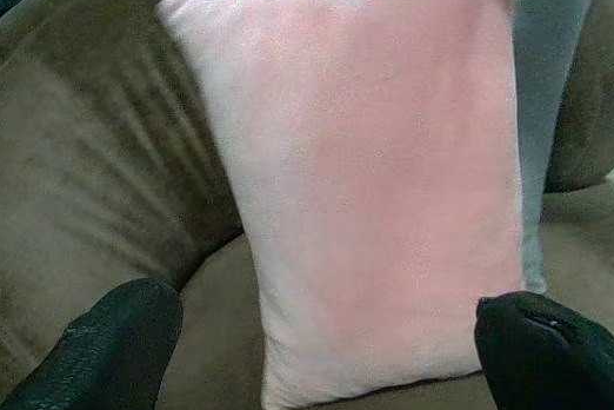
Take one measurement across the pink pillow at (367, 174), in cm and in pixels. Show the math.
Actual size ≈ 24.1 cm
Opposite edges: (236, 201), (517, 145)
Apparent size = √((517 - 236)² + (201 - 145)²) = 287 px
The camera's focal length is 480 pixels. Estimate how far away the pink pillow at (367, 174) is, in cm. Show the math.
Distance = focal length · actual size / apparent size = 480 · 24.1 / 287 = 40.3 cm
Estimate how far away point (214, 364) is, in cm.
59.3
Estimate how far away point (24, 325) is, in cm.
44.8
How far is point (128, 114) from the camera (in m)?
0.582
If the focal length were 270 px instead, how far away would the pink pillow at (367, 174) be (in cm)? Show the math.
Distance = focal length · actual size / apparent size = 270 · 24.1 / 287 = 22.7 cm
